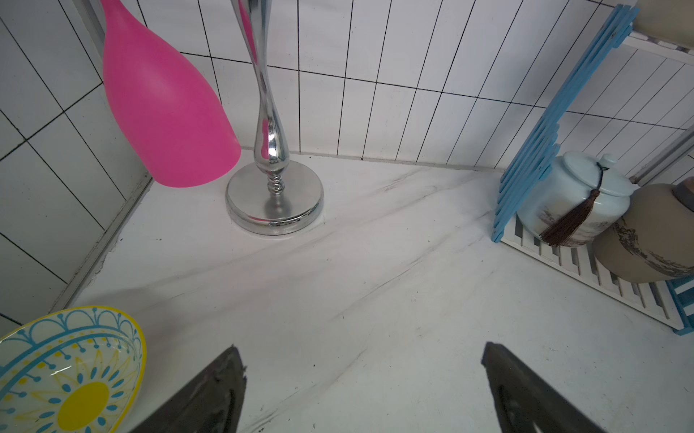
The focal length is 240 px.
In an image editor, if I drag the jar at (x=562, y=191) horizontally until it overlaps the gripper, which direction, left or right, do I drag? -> left
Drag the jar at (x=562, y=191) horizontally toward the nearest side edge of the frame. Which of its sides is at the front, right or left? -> right
